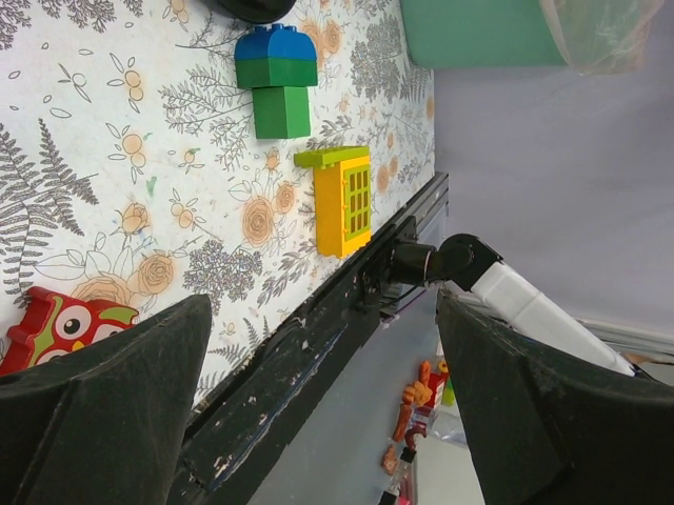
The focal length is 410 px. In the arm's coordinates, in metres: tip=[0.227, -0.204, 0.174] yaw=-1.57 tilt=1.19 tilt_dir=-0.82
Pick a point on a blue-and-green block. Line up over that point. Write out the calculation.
Blue-and-green block: at (279, 107)
Where the gripper would land: (78, 262)
Error right in the image ≈ 0.145 m
Error up in the image ≈ 0.097 m
Image right, in the arm's axes = (cos(yaw), sin(yaw)) = (cos(-1.57), sin(-1.57)) = (0.001, -1.000)
Image up, in the arm's axes = (-sin(yaw), cos(yaw)) = (1.000, 0.001)
Move = error right * image right + error up * image up = 0.145 * (0.001, -1.000) + 0.097 * (1.000, 0.001) = (0.097, -0.145) m
Target = tip + move = (0.227, -0.204) + (0.097, -0.145) = (0.324, -0.349) m
Length of the move = sqrt(0.097^2 + (-0.145)^2) = 0.174 m
Lined up already (within 0.02 m)? 0.174 >= 0.02, so no
